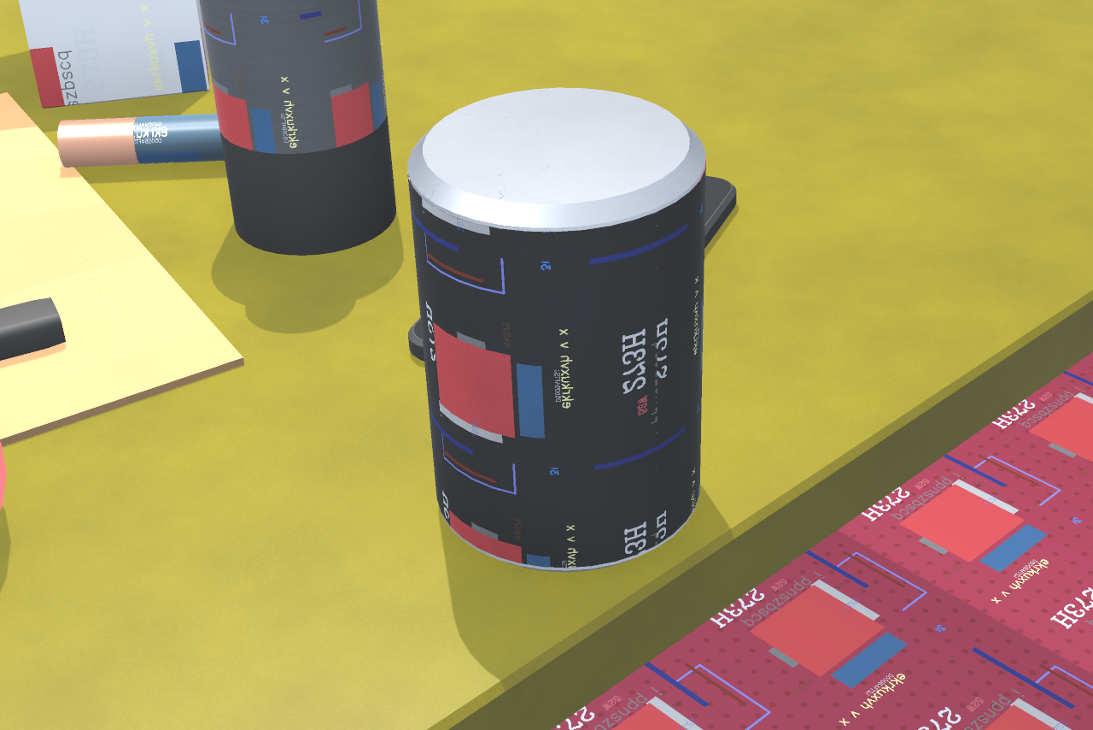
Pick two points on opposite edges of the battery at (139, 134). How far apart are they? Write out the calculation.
Actual size ≈ 1.8 cm
Edges: (139, 117), (141, 164)
Size in pixels = √((141 − 139)² + (164 − 117)²) = 47 px
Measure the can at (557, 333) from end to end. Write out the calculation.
Actual size ≈ 12.6 cm
Edges: (557, 88), (557, 571)
Size in pixels = 571 − 88 = 483 px
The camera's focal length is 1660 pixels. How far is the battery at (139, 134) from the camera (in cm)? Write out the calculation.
Distance from the camera = focal length × actual size / size in pixels = 1660 × 1.8 / 47 = 63.6 cm
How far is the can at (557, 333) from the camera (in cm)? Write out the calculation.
Distance from the camera = focal length × actual size / size in pixels = 1660 × 12.6 / 483 = 43.3 cm
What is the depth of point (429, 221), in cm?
39.9
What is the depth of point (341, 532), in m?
0.460
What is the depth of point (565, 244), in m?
0.384
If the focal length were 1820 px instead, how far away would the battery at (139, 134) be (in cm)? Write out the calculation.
Distance from the camera = focal length × actual size / size in pixels = 1820 × 1.8 / 47 = 69.7 cm
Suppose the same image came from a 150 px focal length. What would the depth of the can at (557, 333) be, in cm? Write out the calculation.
Distance from the camera = focal length × actual size / size in pixels = 150 × 12.6 / 483 = 3.9 cm
